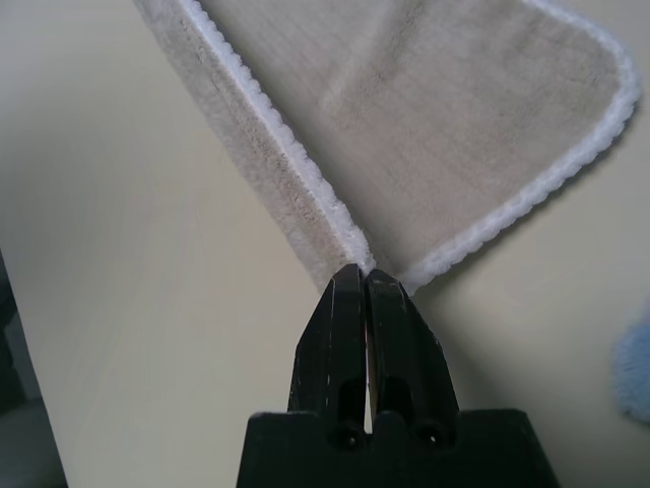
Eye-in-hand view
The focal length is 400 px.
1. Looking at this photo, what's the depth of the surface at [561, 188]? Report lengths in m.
0.184
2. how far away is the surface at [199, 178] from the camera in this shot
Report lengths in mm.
236
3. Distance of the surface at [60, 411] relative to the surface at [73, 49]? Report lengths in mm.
271
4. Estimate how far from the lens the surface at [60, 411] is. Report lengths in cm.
20.5
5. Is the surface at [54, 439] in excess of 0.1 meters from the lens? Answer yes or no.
yes
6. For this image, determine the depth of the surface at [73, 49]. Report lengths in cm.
31.4
